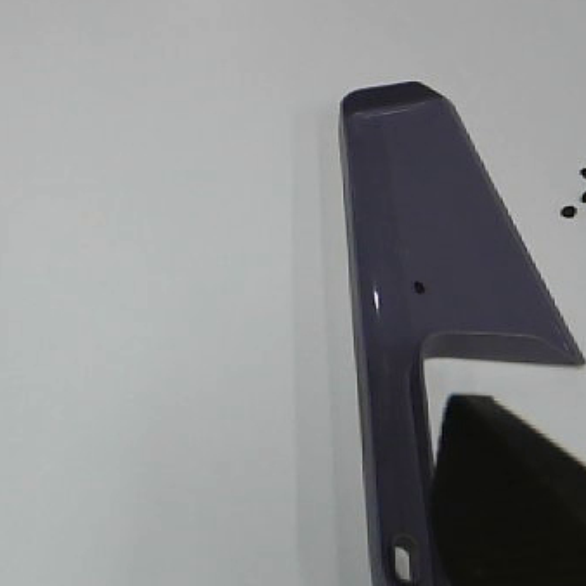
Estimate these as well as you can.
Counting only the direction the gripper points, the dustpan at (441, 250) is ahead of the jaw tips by 13.6 inches.
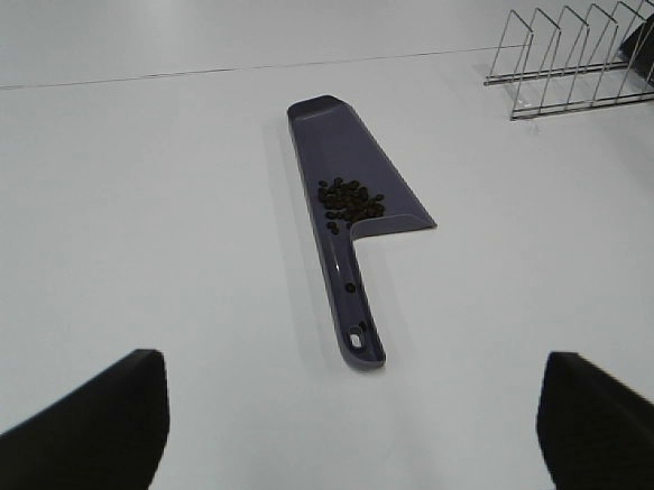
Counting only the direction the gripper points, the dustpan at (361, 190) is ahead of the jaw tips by 16.5 inches.
